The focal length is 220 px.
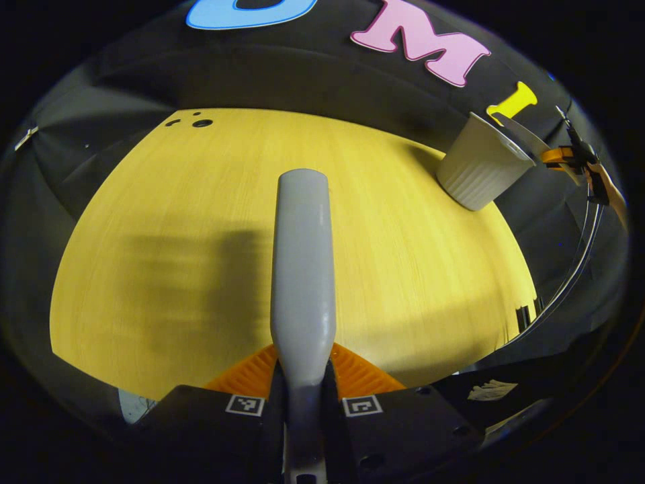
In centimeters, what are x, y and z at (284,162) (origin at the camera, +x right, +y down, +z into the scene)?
(-6.9, -17.2, 37.7)

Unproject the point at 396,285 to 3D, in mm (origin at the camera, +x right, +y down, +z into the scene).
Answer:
(105, 68, 284)

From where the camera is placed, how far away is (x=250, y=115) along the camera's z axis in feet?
1.56

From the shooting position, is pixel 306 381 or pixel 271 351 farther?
pixel 271 351

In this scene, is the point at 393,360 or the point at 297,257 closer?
the point at 297,257

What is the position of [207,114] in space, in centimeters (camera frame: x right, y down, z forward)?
(-31.5, -41.8, 44.6)

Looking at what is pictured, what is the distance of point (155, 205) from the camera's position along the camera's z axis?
251 mm

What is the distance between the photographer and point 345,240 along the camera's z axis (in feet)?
1.00

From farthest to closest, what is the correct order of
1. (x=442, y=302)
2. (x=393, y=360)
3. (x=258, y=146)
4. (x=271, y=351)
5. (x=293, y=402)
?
(x=258, y=146) > (x=442, y=302) > (x=393, y=360) > (x=271, y=351) > (x=293, y=402)

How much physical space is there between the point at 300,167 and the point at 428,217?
0.28 metres

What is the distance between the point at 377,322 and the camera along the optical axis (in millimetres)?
244

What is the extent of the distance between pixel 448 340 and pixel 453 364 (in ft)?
0.15

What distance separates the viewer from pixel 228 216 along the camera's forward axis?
0.28 meters

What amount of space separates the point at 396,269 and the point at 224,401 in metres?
0.28

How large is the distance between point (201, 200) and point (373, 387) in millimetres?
323

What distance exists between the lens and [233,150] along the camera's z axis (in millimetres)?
364

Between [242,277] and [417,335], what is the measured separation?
24.3 cm

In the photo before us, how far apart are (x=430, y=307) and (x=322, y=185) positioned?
0.851 ft

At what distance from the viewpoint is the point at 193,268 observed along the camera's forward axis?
0.22m

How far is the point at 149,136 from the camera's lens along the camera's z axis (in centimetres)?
34.2

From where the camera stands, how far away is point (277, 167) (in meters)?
0.36

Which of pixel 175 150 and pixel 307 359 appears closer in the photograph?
pixel 307 359

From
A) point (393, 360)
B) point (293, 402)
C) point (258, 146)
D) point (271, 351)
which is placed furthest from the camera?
point (258, 146)
